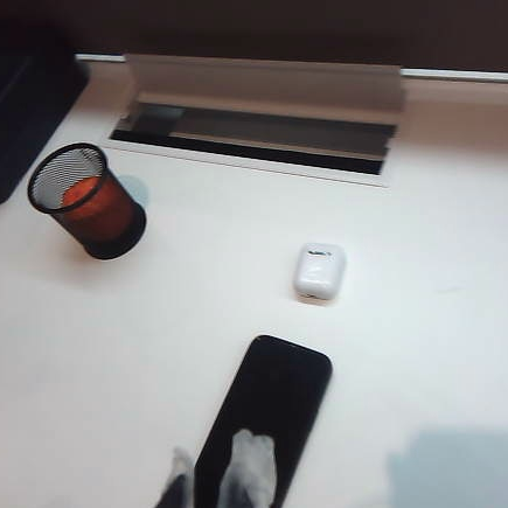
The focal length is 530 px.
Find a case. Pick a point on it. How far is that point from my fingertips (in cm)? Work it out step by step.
Where the fingertips would meet: pixel (208, 485), depth ≈ 9.6 cm
Case: pixel (320, 269), depth ≈ 50.3 cm
Forward = object depth - fingertip depth = 50.3 - 9.6 = 40.7 cm
Right of the fingertips ≈ 6.8 cm
Down from the fingertips ≈ -4.6 cm
Total distance = √(forward² + right² + down²) = √(40.7² + 6.8² + (-4.6)²) = 41.5 cm
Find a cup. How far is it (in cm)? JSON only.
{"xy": [85, 199], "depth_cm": 53.4}
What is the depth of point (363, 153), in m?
0.583
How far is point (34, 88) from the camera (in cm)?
71.0
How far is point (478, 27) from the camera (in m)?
0.514
